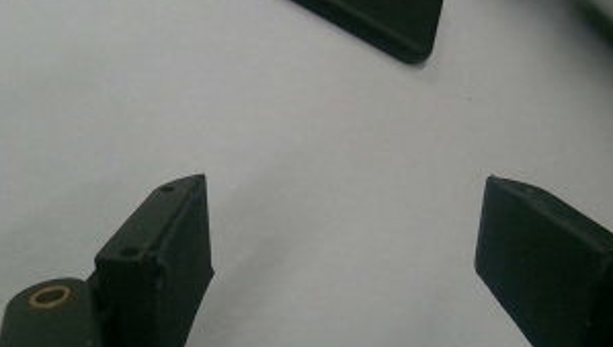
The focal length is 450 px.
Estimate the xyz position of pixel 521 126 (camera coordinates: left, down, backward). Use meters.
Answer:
(-0.120, -0.026, -0.251)

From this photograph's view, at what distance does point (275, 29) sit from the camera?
216mm

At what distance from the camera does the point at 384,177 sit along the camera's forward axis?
19.6 centimetres

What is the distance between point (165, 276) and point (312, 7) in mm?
189

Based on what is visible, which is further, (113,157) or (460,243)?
(460,243)

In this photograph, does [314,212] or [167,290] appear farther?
[314,212]

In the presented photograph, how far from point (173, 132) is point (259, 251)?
0.056 m

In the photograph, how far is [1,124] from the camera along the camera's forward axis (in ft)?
0.480

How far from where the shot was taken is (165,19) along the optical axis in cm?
19.4

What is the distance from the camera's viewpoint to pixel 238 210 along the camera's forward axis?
162 mm

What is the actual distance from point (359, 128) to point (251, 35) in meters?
0.065

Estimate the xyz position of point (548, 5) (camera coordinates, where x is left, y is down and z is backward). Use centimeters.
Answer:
(-17.6, -12.2, -33.2)

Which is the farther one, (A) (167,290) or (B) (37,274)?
(B) (37,274)

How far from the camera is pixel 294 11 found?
22.7 cm

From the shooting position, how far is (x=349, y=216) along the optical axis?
17.9cm

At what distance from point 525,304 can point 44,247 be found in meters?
0.132

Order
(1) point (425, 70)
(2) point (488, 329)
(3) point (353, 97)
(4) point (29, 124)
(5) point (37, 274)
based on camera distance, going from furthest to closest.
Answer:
(1) point (425, 70), (3) point (353, 97), (2) point (488, 329), (4) point (29, 124), (5) point (37, 274)

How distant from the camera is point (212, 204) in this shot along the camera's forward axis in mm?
160

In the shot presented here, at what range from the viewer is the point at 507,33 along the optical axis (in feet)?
0.962

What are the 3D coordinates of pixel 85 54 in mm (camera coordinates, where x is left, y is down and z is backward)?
(85, -45, -171)

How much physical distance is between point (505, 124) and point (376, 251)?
0.121 metres

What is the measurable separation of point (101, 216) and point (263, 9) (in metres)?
0.129

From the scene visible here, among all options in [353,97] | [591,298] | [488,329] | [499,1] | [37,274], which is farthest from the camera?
[499,1]
